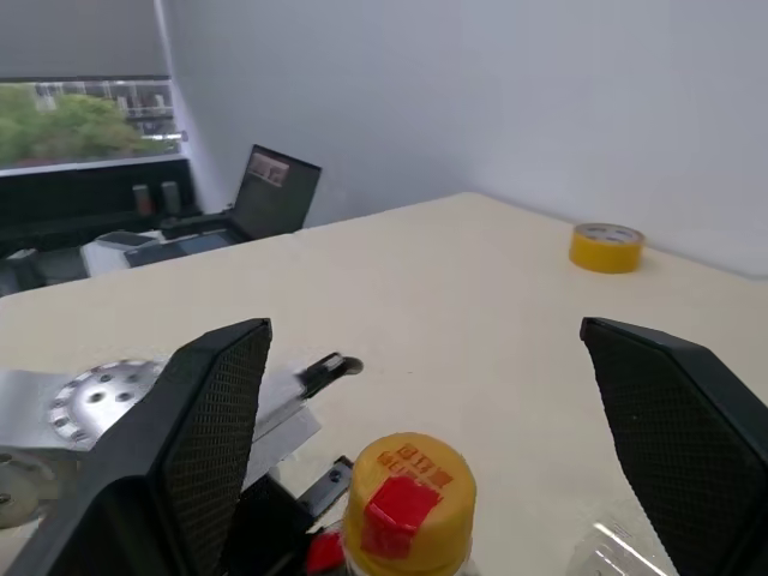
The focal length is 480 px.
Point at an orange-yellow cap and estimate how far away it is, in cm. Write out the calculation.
Location: (409, 515)
Opposite edges: (348, 504), (474, 504)
Size in the image = 474 − 348 = 126 px
Physical size ≈ 3.1 cm
Distance = focal length × physical size ÷ size in the image = 480 × 3.1 ÷ 126 = 11.8 cm
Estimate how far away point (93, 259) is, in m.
0.90
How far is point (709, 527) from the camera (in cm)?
6.5
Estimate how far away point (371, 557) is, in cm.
11.4
